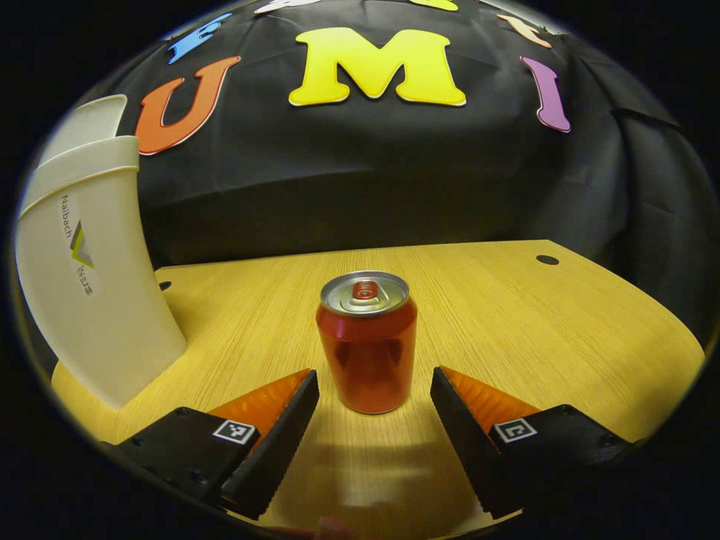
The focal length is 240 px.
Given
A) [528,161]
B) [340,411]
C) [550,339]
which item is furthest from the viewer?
[528,161]

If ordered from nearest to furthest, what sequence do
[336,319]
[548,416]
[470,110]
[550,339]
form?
1. [548,416]
2. [336,319]
3. [550,339]
4. [470,110]

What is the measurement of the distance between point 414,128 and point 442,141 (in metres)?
0.061

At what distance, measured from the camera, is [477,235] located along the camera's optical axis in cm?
49.8

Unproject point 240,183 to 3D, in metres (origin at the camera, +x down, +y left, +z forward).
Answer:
(-0.198, 0.244, 0.413)

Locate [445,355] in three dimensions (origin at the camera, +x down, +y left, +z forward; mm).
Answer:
(98, -85, 217)

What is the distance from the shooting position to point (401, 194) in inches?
17.37

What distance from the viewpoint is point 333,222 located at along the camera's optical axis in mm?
475

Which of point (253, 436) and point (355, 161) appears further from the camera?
point (355, 161)

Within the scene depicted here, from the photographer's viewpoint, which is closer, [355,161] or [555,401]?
[555,401]

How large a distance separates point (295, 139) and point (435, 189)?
0.974 feet

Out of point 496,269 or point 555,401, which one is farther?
point 496,269

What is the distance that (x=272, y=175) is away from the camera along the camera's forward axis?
0.411 metres

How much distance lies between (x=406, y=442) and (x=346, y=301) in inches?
5.11

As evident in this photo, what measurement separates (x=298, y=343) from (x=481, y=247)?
1.436ft

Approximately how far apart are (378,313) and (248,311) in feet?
0.877

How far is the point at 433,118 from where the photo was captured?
358 mm

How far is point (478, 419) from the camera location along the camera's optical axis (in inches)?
2.95

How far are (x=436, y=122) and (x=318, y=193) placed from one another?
0.281 meters

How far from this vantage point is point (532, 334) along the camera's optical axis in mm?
228

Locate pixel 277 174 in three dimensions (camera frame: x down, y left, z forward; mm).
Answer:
(-209, 163, 412)

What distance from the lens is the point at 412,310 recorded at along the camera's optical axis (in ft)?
0.451

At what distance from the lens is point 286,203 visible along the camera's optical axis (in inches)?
17.52
